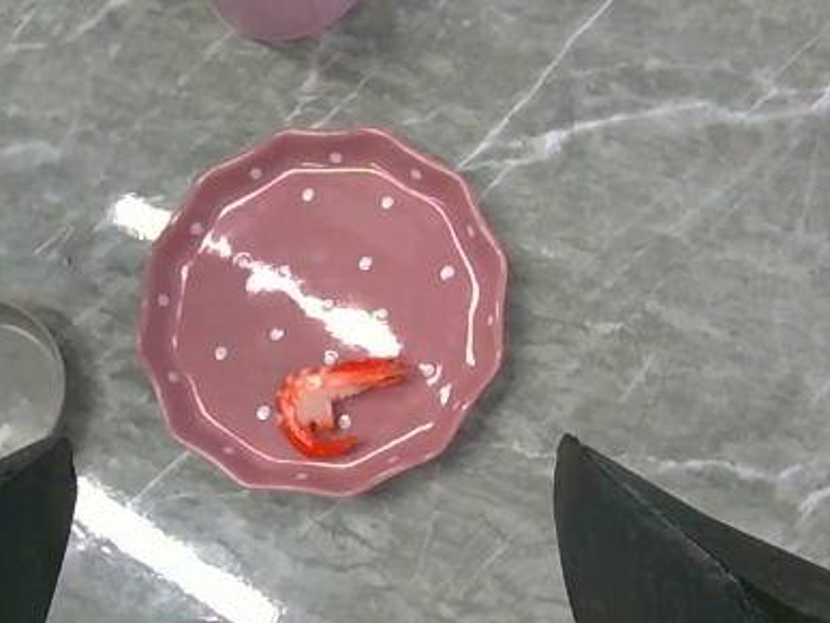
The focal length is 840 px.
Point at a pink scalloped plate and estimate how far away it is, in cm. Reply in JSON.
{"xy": [259, 253], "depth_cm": 46.0}
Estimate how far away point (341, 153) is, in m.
0.455
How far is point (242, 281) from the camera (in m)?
0.459
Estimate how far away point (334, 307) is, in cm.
44.4
